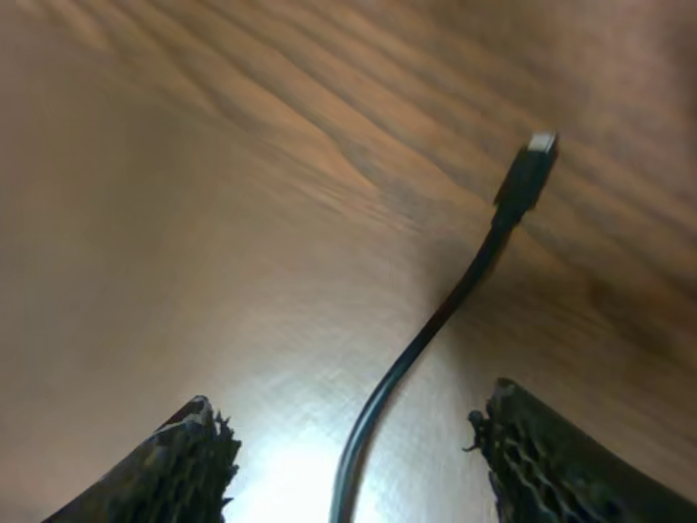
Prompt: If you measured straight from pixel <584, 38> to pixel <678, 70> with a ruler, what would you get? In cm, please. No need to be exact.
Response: 3 cm

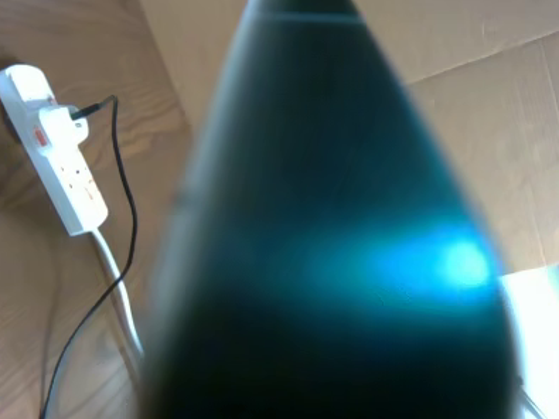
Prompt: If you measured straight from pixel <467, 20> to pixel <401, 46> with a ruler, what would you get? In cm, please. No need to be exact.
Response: 11 cm

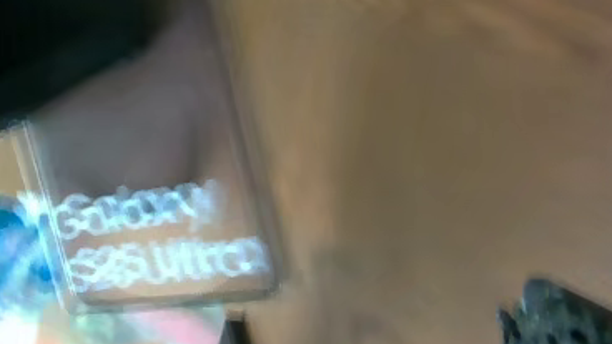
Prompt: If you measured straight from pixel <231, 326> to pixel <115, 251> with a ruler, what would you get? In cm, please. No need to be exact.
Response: 51 cm

